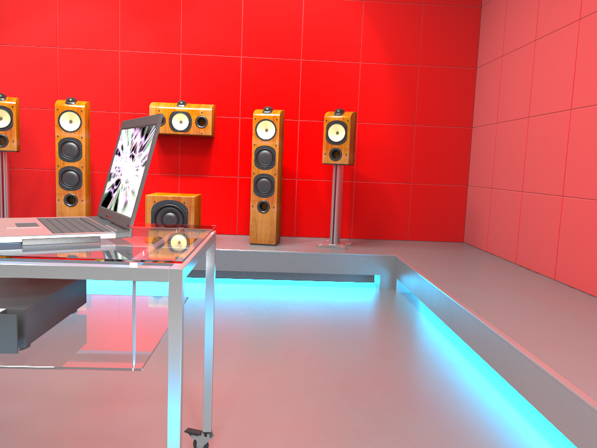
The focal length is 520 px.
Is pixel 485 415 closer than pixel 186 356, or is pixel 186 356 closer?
pixel 485 415

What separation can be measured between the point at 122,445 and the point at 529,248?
9.17ft

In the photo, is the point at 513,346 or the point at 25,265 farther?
the point at 513,346

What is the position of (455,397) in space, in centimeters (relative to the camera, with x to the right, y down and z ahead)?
(61, 67, 201)

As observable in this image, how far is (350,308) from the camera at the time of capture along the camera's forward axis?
3209 millimetres

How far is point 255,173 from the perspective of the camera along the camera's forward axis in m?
3.91

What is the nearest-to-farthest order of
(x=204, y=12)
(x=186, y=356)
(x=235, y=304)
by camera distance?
(x=186, y=356) < (x=235, y=304) < (x=204, y=12)

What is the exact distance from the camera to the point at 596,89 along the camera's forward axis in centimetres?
275

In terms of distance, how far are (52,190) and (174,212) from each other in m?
1.28

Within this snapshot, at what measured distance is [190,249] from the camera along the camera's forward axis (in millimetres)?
1065

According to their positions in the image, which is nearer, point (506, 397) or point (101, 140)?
point (506, 397)

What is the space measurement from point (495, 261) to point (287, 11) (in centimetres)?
258

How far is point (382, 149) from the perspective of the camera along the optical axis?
4.45 meters

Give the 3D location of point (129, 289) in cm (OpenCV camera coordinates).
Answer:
(-113, 44, 347)

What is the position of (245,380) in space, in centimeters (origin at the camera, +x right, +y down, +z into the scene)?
(-22, 63, 209)

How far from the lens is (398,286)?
3.68 m

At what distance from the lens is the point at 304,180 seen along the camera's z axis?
14.6ft

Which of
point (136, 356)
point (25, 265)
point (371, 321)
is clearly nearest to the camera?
point (25, 265)

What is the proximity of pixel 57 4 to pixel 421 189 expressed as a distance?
3.38 metres

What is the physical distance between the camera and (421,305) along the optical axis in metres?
3.36

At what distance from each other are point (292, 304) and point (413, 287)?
2.51 feet

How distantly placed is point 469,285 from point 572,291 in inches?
21.5

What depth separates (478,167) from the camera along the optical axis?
4301mm
